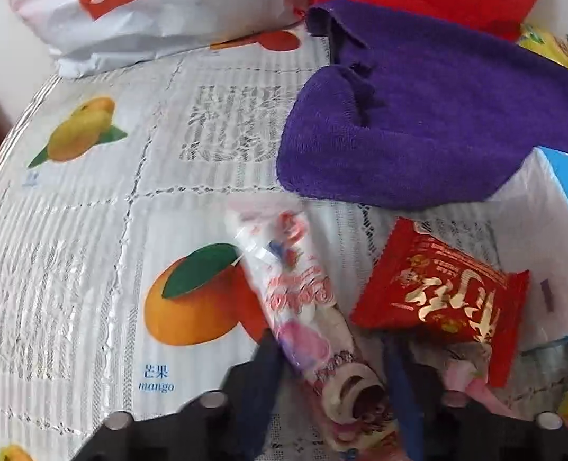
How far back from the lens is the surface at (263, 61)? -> Roughly 9.4 in
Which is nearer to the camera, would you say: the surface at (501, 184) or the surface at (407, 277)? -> The surface at (407, 277)
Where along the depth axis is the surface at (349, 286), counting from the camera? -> Roughly 5.4 in
